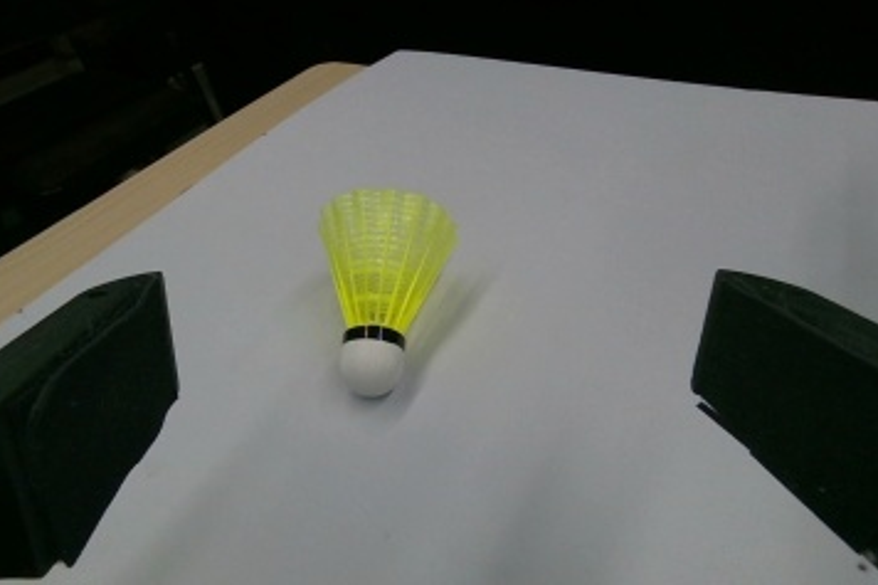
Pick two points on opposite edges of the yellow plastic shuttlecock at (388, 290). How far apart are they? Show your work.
Real size ≈ 8.3 cm
Edge pixels: (388, 191), (388, 391)
Size in the image = 391 - 191 = 200 px
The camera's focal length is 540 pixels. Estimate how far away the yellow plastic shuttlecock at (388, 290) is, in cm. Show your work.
Depth = focal length × real size / size in the image = 540 × 8.3 / 200 = 22.4 cm
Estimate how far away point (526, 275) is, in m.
0.270
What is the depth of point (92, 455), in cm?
6.9
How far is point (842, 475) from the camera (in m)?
0.066
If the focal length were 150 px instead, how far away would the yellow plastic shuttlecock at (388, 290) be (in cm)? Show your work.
Depth = focal length × real size / size in the image = 150 × 8.3 / 200 = 6.2 cm
